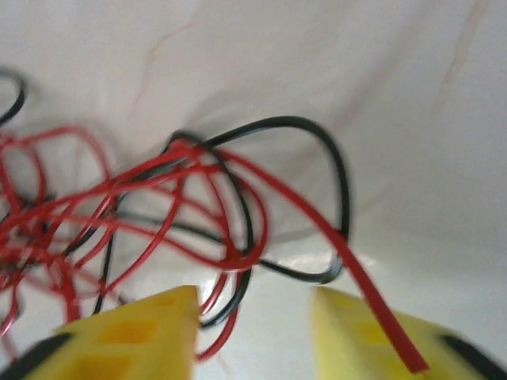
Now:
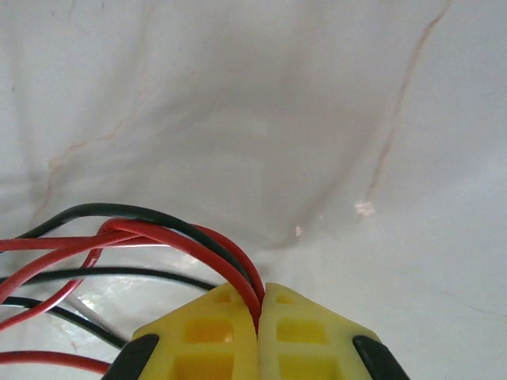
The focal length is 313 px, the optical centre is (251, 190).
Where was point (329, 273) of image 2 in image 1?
[398, 179]
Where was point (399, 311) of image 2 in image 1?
[496, 247]
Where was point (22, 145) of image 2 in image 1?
[134, 36]
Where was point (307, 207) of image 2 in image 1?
[373, 91]
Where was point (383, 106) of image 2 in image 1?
out of view
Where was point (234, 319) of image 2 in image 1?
on the gripper
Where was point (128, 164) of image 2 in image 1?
[206, 48]
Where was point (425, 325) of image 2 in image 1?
out of view
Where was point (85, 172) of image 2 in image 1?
[173, 58]
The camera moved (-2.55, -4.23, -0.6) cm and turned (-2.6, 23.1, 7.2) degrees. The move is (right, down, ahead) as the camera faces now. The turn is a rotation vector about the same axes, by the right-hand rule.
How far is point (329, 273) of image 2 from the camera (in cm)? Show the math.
In image 1: (398, 179)
Lens distortion: small
Corrected for the turn = (398, 179) rotated by (2.6, -23.1, -7.2) degrees = (260, 157)
Disparity in y = 157 - 273 = -116 px
Pixels from centre = 157 - 190 = -33 px
Depth = (focal length * move down - pixels from centre * move ahead) / disparity = (313 * (-4.23) - (-33) * (-0.6)) / (-116) = (-1323.99 - 19.8) / (-116) = -1343.79 / (-116) = 11.6 cm
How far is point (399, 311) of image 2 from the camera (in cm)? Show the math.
In image 1: (496, 247)
Lens distortion: small
Corrected for the turn = (496, 247) rotated by (2.6, -23.1, -7.2) degrees = (337, 205)
Disparity in y = 205 - 311 = -106 px
Pixels from centre = 205 - 190 = 15 px
Depth = (focal length * move down - pixels from centre * move ahead) / disparity = (313 * (-4.23) - 15 * (-0.6)) / (-106) = (-1323.99 - (-9)) / (-106) = -1314.99 / (-106) = 12.4 cm
